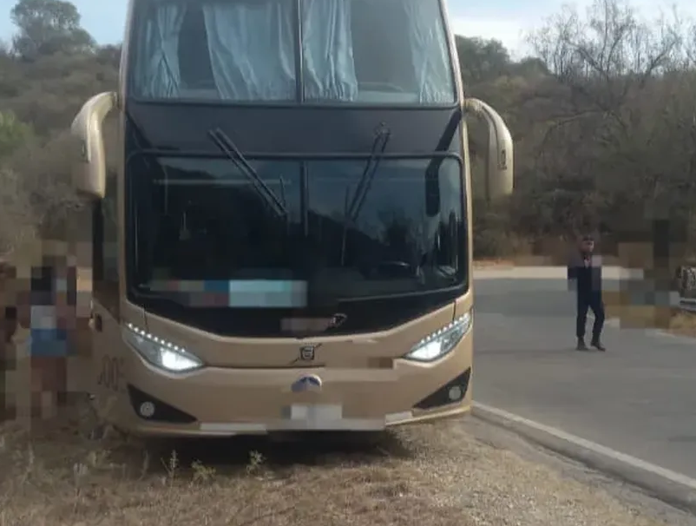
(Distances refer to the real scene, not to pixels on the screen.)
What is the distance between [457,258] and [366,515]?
8.01 feet

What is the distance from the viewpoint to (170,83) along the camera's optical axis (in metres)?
9.07

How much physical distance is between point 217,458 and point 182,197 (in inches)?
78.7

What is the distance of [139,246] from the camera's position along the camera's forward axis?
28.9ft

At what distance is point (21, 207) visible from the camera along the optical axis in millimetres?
21334

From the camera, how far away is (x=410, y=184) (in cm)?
909

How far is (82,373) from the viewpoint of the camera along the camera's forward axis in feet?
33.4

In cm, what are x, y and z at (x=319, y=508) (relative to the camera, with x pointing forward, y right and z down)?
(753, -16, 144)

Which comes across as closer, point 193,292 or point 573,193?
point 193,292

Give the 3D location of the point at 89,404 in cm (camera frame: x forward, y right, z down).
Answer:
(1030, -203, 112)

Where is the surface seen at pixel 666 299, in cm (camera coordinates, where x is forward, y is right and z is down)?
(2028, 513, 58)

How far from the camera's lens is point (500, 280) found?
37.8 m

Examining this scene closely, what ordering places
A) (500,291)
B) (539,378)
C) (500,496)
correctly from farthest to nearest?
(500,291)
(539,378)
(500,496)

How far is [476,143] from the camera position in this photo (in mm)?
9501

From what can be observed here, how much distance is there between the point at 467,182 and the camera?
925 cm

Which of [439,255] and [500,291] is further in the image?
[500,291]

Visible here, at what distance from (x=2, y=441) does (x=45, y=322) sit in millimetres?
1849

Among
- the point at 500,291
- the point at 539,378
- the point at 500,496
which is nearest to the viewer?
the point at 500,496

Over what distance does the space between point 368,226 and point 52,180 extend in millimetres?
18212

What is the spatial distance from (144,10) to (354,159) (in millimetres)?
1865

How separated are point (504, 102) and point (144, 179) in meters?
43.5

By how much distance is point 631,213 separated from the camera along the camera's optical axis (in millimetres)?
21849
